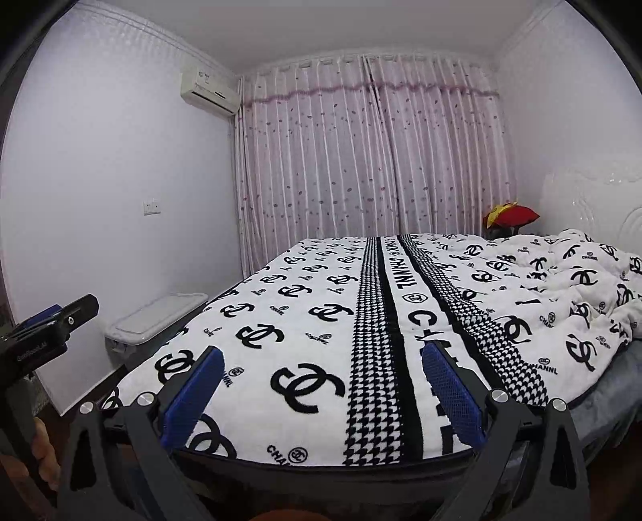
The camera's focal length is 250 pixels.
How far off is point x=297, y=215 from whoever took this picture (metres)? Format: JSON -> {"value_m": 2.58}
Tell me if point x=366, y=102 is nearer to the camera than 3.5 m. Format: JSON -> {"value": true}
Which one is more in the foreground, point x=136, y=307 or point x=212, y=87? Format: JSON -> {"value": "point x=136, y=307"}
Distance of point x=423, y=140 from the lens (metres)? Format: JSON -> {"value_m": 2.07}
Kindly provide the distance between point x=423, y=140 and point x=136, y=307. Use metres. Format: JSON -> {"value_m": 2.88}
